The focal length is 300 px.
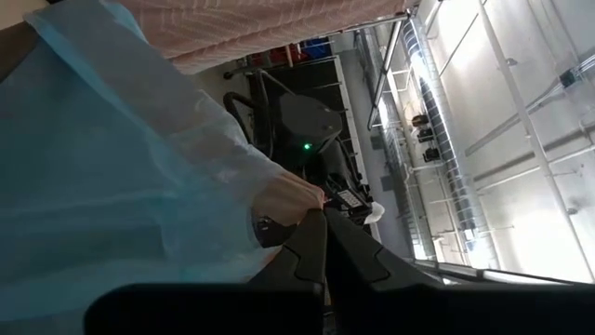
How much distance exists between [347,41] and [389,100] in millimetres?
1278

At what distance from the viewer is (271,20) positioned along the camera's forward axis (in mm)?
1353

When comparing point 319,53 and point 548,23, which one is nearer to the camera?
point 548,23

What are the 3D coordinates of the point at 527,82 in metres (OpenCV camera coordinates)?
(2.081, -0.801, 2.715)

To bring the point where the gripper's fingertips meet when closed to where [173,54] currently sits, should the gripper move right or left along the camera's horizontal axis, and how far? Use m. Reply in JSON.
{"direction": "left", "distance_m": 0.598}

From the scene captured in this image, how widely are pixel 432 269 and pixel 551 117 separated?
7.862ft

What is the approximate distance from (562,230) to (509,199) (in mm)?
639

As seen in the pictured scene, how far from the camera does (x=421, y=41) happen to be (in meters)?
4.230

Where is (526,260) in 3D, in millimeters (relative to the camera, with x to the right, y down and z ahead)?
(2251, 890, 2948)

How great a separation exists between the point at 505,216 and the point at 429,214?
3.470ft

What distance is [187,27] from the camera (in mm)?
1306

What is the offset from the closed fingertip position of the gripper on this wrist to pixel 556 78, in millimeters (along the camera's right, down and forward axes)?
(2084, -765, 2316)

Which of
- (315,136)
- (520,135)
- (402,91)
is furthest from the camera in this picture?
(402,91)

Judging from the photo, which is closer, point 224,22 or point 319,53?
point 224,22

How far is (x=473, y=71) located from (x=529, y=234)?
6.099 ft

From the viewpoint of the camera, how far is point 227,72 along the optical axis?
4.362 metres

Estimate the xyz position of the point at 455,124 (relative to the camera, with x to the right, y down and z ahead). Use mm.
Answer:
(1981, -585, 3810)

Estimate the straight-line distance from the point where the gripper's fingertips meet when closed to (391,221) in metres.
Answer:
4.788

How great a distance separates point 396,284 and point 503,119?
12.129ft

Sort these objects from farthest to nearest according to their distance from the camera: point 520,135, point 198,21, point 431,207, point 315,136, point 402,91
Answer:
point 402,91, point 431,207, point 520,135, point 198,21, point 315,136

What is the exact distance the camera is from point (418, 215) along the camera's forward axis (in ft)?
14.516

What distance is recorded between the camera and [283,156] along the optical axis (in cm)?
34.3

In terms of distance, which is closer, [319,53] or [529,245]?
[529,245]

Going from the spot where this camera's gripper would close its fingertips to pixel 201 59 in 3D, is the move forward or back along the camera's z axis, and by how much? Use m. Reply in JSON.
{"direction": "forward", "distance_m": 1.367}

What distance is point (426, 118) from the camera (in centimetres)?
436.3

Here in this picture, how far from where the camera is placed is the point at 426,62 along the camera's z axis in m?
4.112

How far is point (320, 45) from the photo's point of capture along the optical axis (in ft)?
16.420
